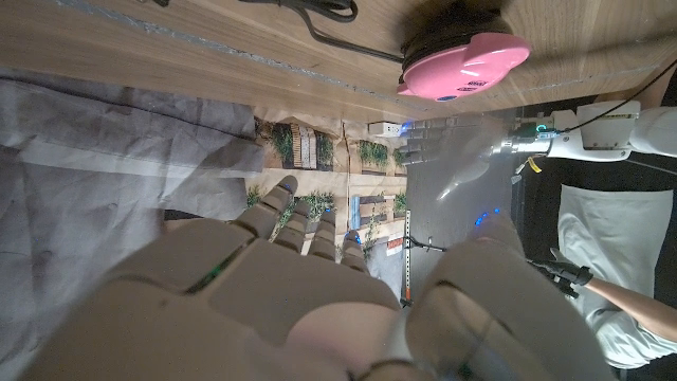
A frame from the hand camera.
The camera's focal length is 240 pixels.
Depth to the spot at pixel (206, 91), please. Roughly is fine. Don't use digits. four hundred eighty millimetres
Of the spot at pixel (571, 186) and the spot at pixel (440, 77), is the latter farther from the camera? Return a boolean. false
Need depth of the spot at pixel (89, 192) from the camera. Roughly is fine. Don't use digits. four hundred six millimetres
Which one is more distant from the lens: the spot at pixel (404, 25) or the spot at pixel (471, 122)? the spot at pixel (471, 122)
